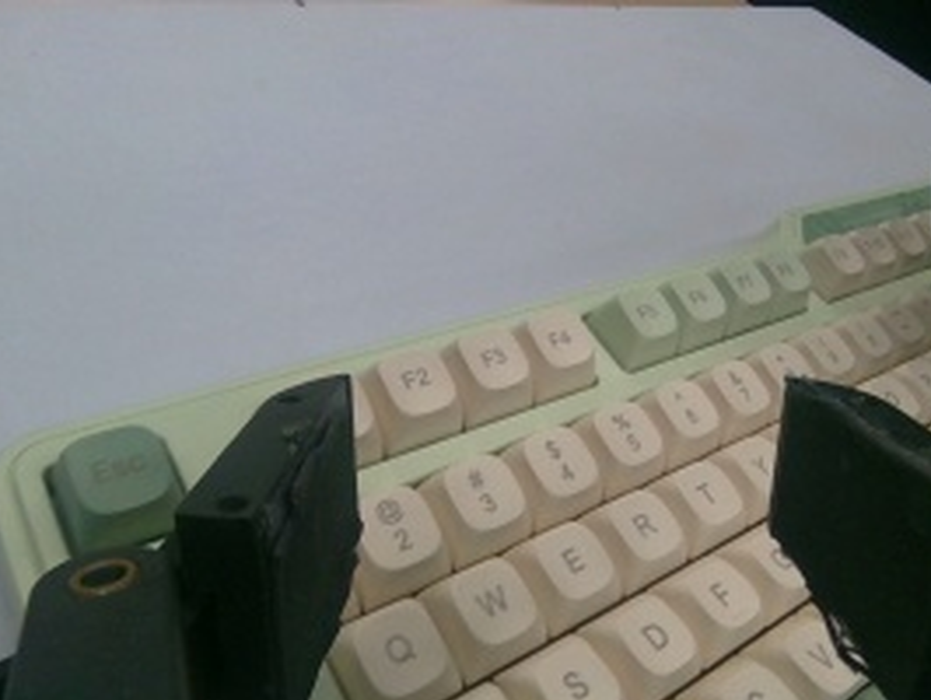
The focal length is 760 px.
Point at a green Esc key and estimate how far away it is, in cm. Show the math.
Pixel: (110, 477)
Edge pixels: (58, 508), (175, 469)
Apparent size = √((175 - 58)² + (508 - 469)²) = 123 px
Physical size ≈ 1.9 cm
Depth = focal length × physical size / apparent size = 760 × 1.9 / 123 = 11.7 cm
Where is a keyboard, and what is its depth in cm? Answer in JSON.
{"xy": [586, 684], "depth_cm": 12.6}
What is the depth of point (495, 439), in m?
0.158
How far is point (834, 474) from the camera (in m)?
0.089
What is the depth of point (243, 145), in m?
0.257
